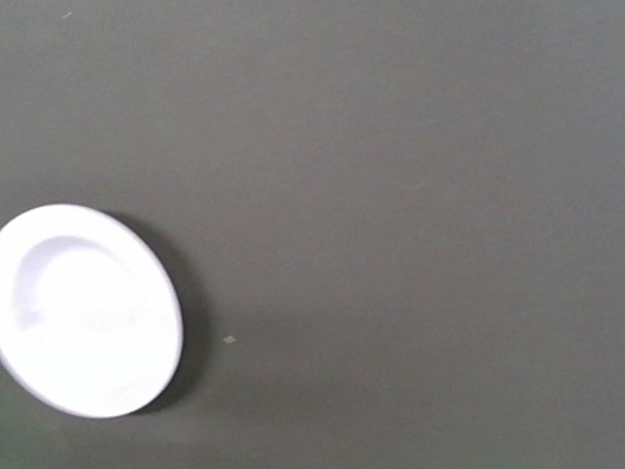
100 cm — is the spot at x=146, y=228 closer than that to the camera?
yes
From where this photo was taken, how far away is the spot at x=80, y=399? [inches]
24.9 in
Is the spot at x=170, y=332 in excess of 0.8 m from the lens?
no
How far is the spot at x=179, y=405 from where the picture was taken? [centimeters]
64.0 cm
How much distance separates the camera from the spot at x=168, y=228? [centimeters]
60.1 cm
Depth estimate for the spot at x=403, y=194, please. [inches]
21.0 in
